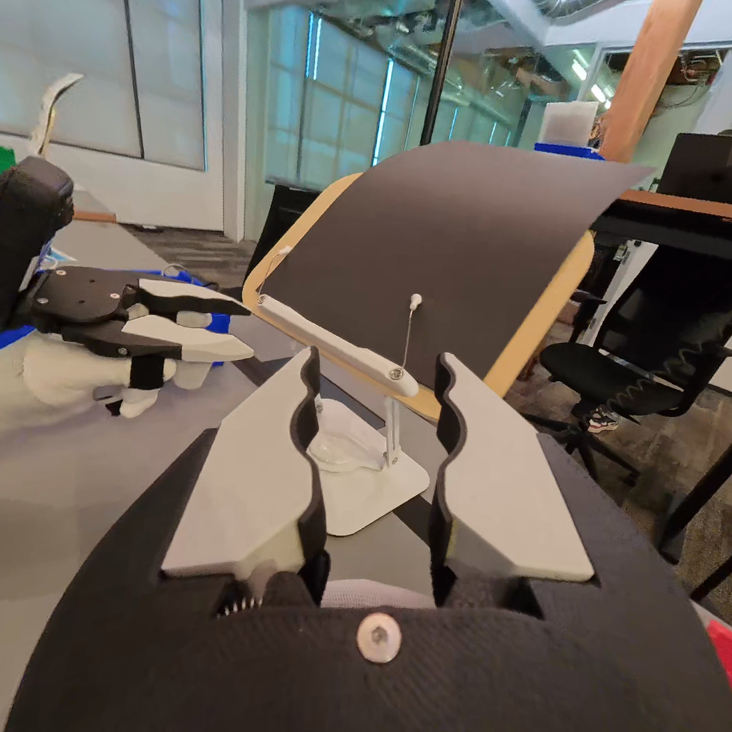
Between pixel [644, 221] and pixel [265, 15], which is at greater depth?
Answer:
pixel [265, 15]
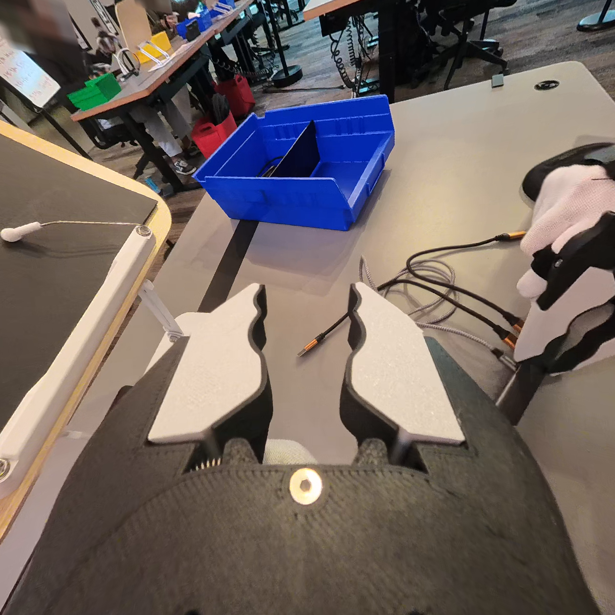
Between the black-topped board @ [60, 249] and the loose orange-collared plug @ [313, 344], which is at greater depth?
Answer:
the loose orange-collared plug
